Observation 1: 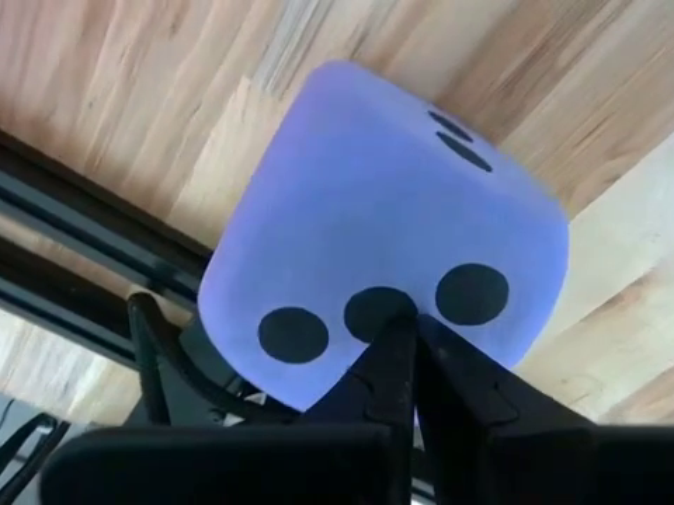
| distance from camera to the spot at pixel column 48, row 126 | 18.2 cm |
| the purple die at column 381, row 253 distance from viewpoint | 9.9 cm |
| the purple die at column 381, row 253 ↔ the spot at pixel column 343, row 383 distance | 3.6 cm |
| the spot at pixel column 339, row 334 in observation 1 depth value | 10.8 cm |
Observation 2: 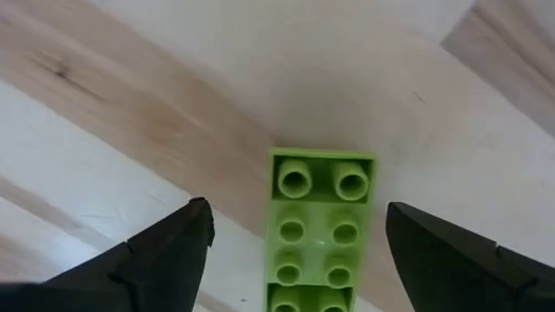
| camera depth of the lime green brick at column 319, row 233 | 10.8 cm |
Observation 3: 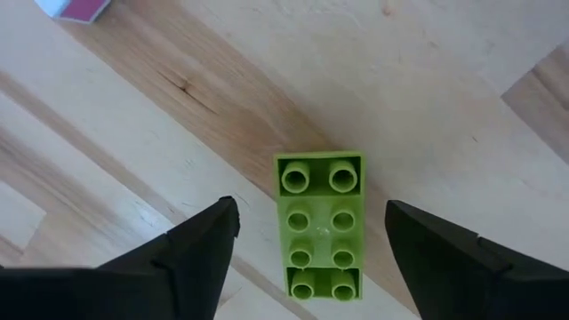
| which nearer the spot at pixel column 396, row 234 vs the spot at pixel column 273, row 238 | the spot at pixel column 396, row 234 |
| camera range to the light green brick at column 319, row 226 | 10.8 cm |
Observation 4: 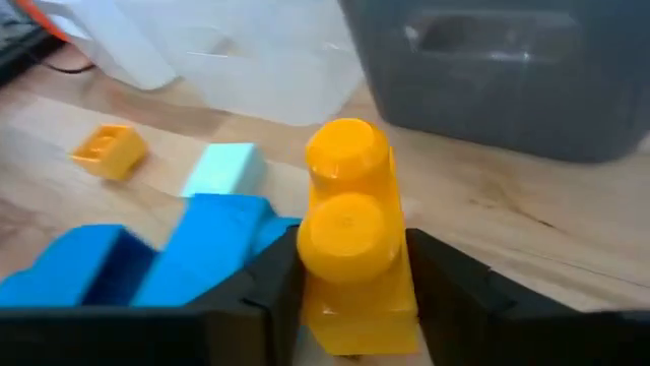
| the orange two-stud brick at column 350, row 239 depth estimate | 7.6 cm |
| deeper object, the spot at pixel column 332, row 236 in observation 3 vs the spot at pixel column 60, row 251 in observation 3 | the spot at pixel column 60, row 251 in observation 3 |
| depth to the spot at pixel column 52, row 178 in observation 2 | 12.4 cm |
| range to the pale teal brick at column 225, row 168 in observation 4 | 18.0 cm |
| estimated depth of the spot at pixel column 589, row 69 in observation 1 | 14.2 cm |
